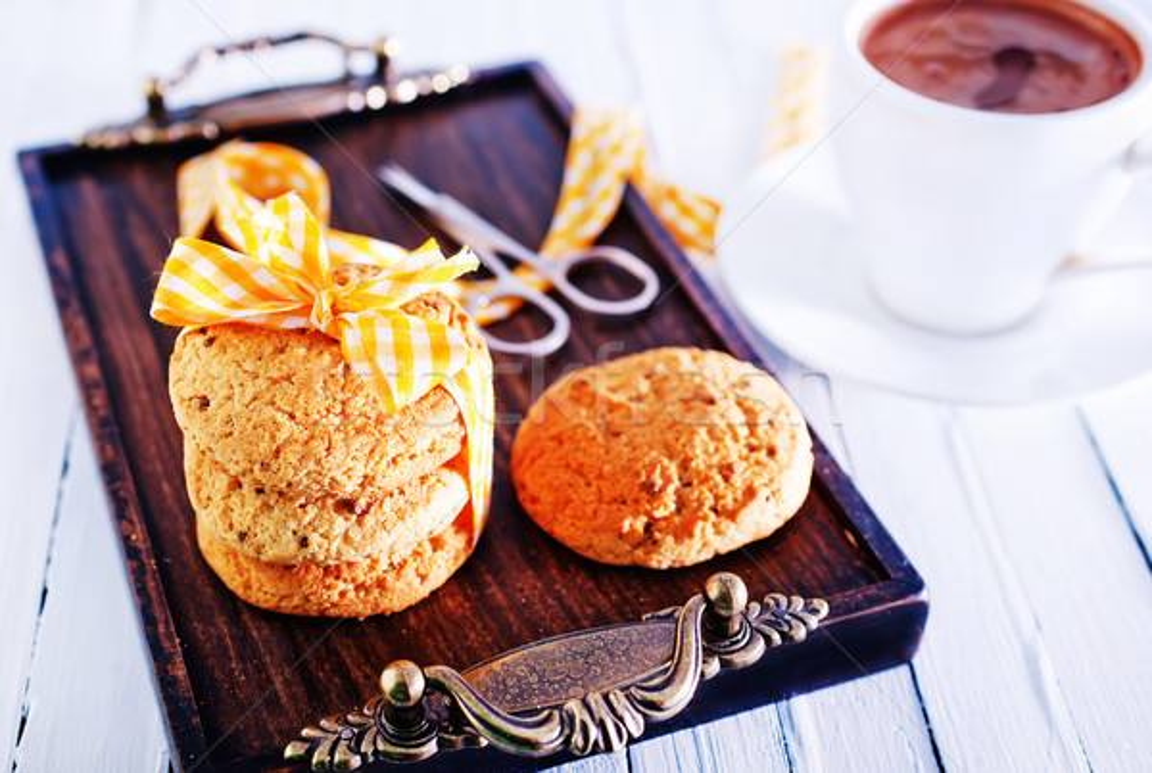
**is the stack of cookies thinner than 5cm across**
No.

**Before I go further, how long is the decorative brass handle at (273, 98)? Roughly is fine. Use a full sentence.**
The maximum extent of the decorative brass handle at (273, 98) is roughly 12cm.

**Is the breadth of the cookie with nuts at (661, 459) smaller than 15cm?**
Yes.

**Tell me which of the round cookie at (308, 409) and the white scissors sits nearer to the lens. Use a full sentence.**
Out of the round cookie at (308, 409) and the white scissors, closest to the camera is the round cookie.

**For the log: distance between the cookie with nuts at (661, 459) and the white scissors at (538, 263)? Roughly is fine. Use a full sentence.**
The straight-line distance between the cookie with nuts at (661, 459) and the white scissors at (538, 263) is 10cm.

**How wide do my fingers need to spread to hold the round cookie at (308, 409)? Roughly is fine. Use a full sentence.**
A grasp on the round cookie at (308, 409) requires a jaw opening of about 6cm.

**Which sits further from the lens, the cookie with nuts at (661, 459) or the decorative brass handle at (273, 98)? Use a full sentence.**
Given the decorative brass handle at (273, 98) and the cookie with nuts at (661, 459), the farther one from the lens is the decorative brass handle.

